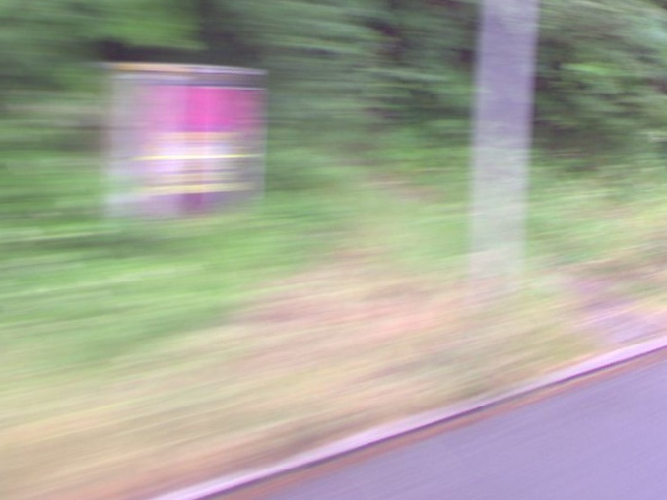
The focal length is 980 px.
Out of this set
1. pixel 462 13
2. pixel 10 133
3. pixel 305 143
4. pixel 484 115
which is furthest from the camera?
pixel 484 115

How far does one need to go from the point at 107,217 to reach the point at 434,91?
4.94m

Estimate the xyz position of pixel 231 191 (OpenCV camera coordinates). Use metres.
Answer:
(-0.62, -0.34, 5.89)

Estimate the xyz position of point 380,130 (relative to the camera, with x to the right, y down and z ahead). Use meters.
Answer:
(0.41, -1.03, 8.78)

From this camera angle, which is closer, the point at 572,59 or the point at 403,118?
the point at 572,59

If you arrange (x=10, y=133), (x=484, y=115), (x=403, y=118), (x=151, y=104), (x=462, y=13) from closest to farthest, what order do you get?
1. (x=10, y=133)
2. (x=151, y=104)
3. (x=462, y=13)
4. (x=403, y=118)
5. (x=484, y=115)

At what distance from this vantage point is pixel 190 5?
21.3ft

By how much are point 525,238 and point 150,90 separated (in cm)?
250

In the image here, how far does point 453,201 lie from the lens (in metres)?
6.82

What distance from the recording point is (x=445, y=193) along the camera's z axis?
7.65 meters

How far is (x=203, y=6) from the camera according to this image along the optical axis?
6.21 meters

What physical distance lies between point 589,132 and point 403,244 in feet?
15.6

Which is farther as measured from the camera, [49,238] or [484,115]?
[484,115]

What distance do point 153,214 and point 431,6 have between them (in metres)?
4.92

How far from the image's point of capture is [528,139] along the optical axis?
31.9 feet

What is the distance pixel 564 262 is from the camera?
6701mm

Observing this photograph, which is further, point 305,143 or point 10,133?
point 305,143

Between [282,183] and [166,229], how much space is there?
1298 mm

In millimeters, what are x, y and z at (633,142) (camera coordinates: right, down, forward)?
(2851, -1018, 9733)

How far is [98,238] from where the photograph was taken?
473 centimetres

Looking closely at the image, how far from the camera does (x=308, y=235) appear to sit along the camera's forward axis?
5.64 metres

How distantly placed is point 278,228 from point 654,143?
614cm

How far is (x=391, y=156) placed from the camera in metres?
8.26
